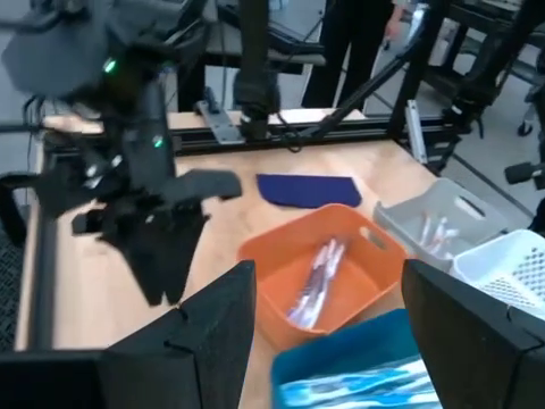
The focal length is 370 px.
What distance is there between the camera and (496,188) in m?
2.327

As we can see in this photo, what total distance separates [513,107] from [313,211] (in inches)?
149.73

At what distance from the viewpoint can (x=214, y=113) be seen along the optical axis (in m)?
0.827

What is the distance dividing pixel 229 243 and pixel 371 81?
0.516m

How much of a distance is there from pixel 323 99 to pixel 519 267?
7.652ft

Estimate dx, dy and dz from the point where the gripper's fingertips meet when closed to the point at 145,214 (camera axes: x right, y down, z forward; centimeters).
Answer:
(-12.2, -1.2, 20.5)

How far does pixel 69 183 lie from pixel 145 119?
0.083 meters

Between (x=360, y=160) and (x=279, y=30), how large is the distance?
616 millimetres

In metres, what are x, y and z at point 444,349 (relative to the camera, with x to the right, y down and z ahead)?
(0.039, 0.032, 0.079)

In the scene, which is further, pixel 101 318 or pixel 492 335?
pixel 101 318

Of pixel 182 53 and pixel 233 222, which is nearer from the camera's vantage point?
pixel 182 53

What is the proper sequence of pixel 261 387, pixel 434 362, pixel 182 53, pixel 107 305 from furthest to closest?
1. pixel 107 305
2. pixel 261 387
3. pixel 182 53
4. pixel 434 362

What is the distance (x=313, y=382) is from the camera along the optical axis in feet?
1.147

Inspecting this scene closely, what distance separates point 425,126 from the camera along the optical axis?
39.29 inches

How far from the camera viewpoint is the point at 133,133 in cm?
30.8

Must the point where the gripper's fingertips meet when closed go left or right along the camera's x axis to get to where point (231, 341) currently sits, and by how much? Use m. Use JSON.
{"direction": "left", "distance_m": 0.025}

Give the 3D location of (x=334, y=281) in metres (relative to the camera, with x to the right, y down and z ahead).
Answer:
(0.087, 0.108, 0.511)

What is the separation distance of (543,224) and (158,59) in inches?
27.30

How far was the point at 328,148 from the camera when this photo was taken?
2.741ft

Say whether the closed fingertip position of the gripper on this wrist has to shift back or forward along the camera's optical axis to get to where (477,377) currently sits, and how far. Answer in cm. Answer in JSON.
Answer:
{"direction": "back", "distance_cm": 4.1}

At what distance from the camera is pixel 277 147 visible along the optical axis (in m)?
0.794

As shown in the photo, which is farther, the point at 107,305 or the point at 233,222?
the point at 233,222

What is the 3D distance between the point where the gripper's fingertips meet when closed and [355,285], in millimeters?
425

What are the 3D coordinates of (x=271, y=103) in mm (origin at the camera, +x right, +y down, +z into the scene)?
(0, -198, 731)

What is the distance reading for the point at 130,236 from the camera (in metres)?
0.325

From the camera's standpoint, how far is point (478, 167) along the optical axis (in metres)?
2.506

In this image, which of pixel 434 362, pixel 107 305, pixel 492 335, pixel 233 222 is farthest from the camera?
pixel 233 222
